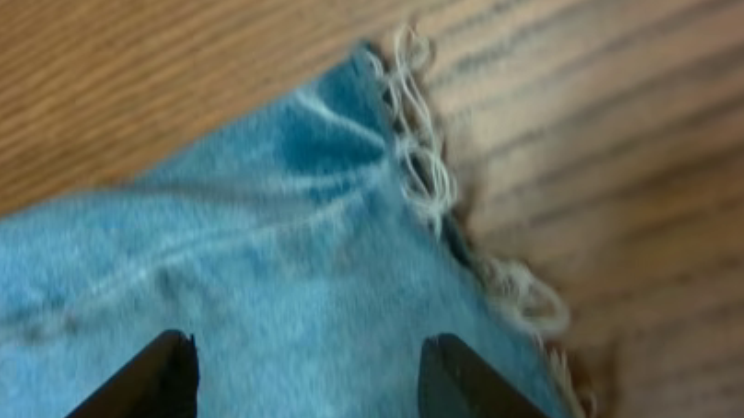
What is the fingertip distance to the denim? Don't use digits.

seven centimetres

